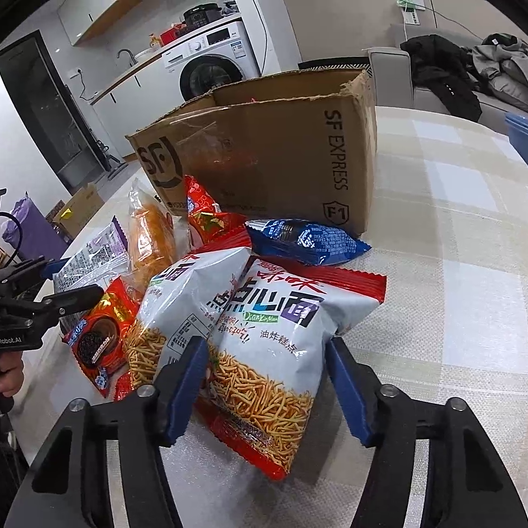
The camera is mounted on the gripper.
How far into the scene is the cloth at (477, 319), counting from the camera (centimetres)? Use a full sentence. The camera is separated from the cloth at (477, 319) by 12.4 centimetres.
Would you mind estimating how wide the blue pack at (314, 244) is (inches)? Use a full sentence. The real-world width of the blue pack at (314, 244) is close to 1.0 inches.
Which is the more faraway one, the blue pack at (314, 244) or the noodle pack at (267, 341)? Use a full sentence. In terms of distance to the camera, between the blue pack at (314, 244) and the noodle pack at (267, 341) the larger belongs to the blue pack.
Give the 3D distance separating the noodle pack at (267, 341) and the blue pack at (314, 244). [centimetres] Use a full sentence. The segment joining the noodle pack at (267, 341) and the blue pack at (314, 244) has a length of 6.8 centimetres.
